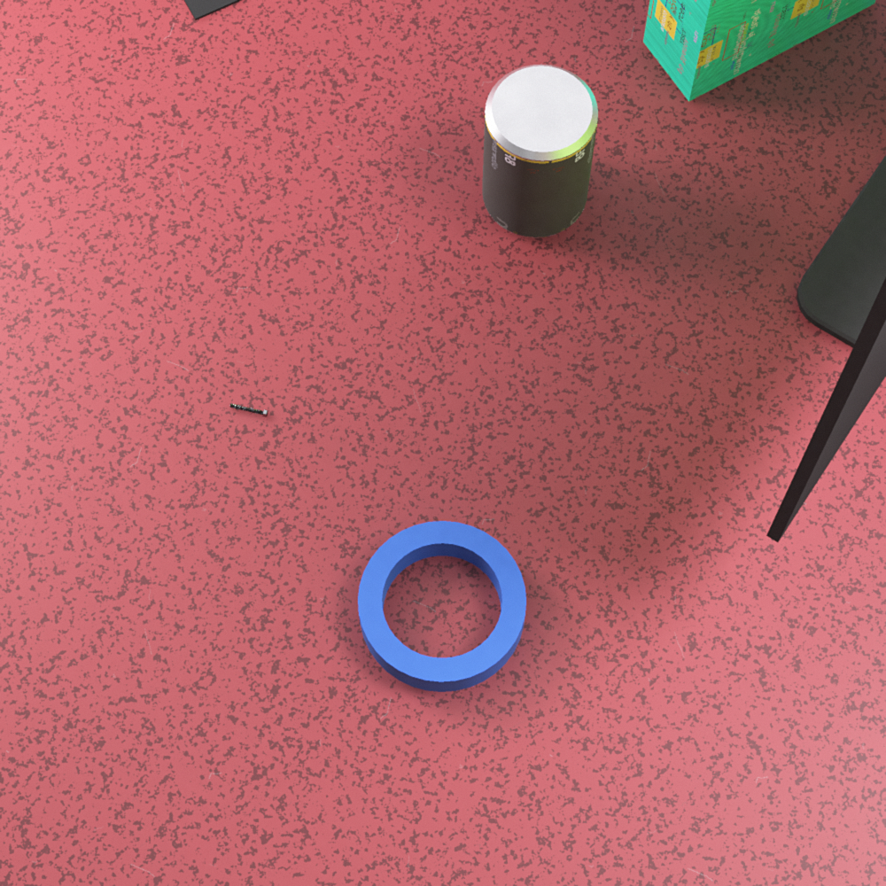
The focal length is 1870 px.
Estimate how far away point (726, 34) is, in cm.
129.4
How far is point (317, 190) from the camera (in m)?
1.323
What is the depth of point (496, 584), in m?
1.198
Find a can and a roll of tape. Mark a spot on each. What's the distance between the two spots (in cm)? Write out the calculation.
Can: at (538, 150), depth: about 120.8 cm
Roll of tape: at (438, 545), depth: about 119.8 cm
Offset in the image plane: about 26.3 cm
Depth offset = 120.8 - 119.8 = 1.0 cm
Total distance = sqrt(offset in the image plane^2 + depth offset^2) = sqrt(26.3^2 + 1.0^2) = 26.3 cm
